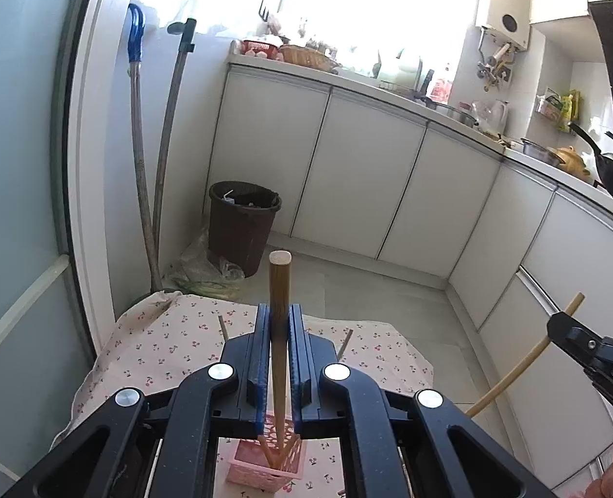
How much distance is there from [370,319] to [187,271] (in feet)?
2.30

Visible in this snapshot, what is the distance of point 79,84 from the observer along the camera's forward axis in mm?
205

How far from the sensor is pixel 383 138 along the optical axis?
1.09 metres

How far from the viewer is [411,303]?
4.178 ft

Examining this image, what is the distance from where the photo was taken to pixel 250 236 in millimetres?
1009

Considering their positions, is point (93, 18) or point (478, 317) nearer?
point (93, 18)

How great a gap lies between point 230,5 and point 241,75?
0.29m

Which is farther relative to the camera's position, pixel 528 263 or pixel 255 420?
pixel 528 263

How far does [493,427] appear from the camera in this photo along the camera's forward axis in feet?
2.39

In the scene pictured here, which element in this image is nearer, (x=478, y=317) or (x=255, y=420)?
(x=255, y=420)

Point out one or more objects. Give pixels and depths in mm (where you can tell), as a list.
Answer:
- cherry-print tablecloth (164, 345): 448 mm
- pink lattice basket (254, 470): 240 mm
- brown bin (242, 225): 972 mm
- wooden chopstick (279, 278)

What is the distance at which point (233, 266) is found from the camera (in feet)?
3.33

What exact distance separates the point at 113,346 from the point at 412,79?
1.65 metres

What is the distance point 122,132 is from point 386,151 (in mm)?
945

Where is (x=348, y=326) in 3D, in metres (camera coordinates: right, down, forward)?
(0.090, 0.163, 0.619)

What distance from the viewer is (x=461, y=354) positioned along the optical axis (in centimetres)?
104.4

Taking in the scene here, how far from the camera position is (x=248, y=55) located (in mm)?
999

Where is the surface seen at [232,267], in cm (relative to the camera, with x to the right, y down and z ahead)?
(-25.3, 6.6, 101.1)
